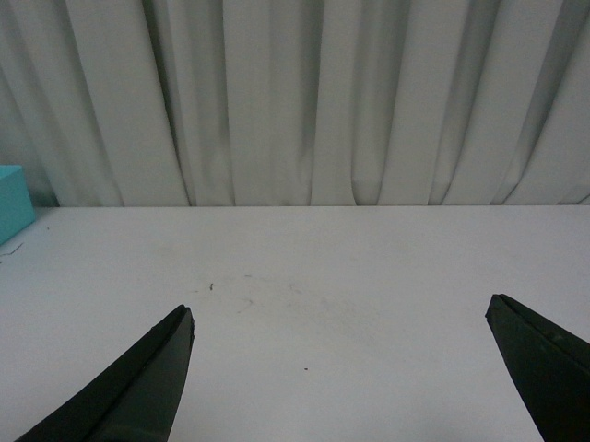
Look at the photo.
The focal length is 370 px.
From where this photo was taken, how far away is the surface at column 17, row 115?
57 centimeters.
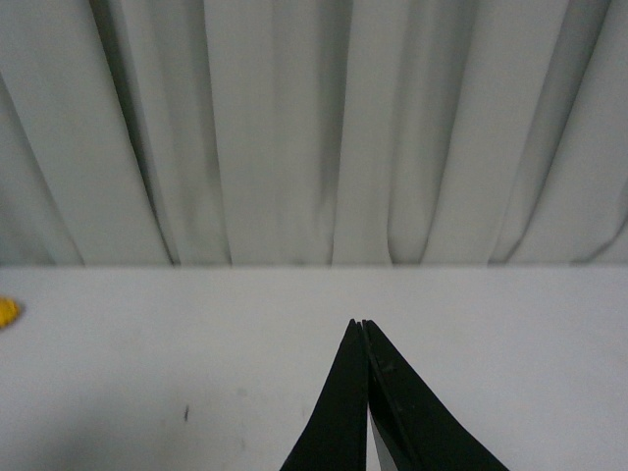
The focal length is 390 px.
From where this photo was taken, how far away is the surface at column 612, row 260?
57 centimeters.
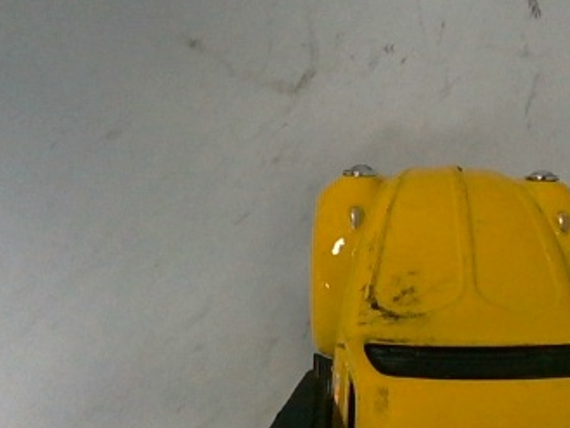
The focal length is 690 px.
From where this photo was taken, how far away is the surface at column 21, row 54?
15 centimeters.
